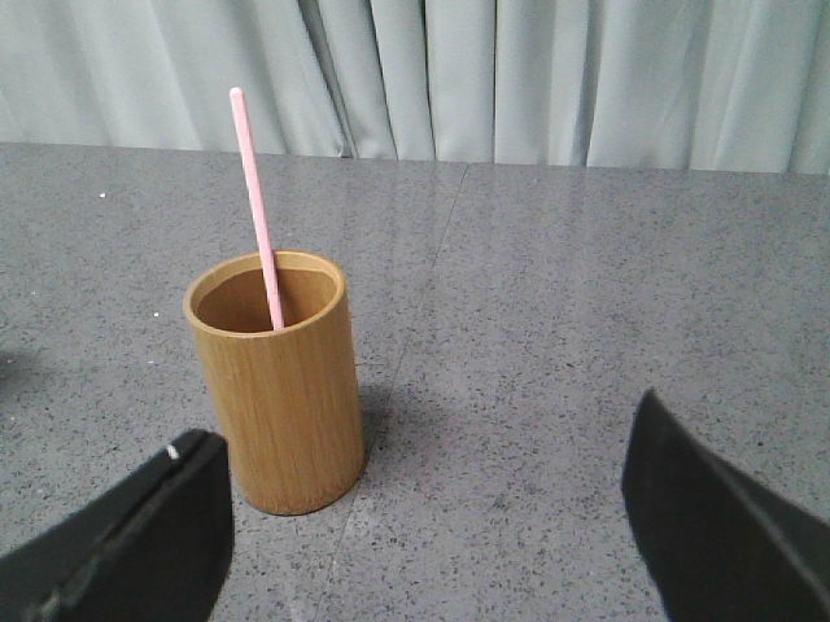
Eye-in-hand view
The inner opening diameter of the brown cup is 3.0 in.
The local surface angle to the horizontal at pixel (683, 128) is 87 deg.
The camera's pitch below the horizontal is 36 deg.
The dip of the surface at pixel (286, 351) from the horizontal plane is 89 deg.
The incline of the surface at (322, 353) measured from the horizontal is 90 deg.
